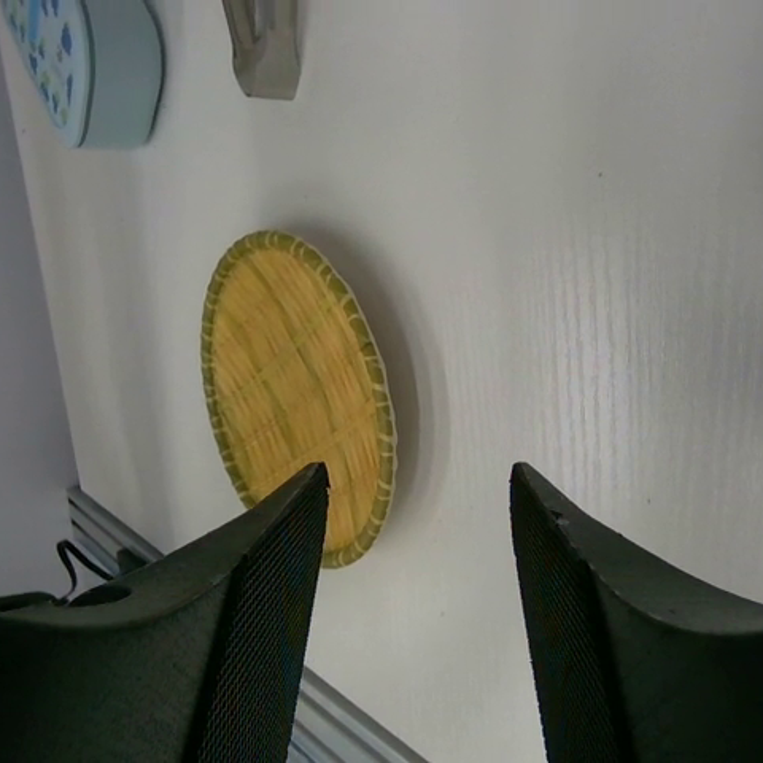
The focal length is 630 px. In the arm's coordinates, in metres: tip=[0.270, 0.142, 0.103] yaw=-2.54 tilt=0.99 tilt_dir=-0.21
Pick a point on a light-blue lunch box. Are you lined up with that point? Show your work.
Light-blue lunch box: at (89, 51)
Spot straight below the gripper: (611, 406)
Offset right in the image ≈ -0.318 m
Offset up in the image ≈ 0.162 m
Image right, in the arm's axes = (cos(yaw), sin(yaw)) = (cos(-2.54), sin(-2.54)) = (-0.824, -0.566)
Image up, in the arm's axes = (-sin(yaw), cos(yaw)) = (0.566, -0.824)
Move = offset right * image right + offset up * image up = -0.318 * (-0.824, -0.566) + 0.162 * (0.566, -0.824) = (0.354, 0.046) m
New position = tip + move = (0.270, 0.142) + (0.354, 0.046) = (0.624, 0.188) m
Length of the move = sqrt(0.354^2 + 0.046^2) = 0.357 m
Lined up (within 0.02 m)? 0.357 >= 0.02, so no
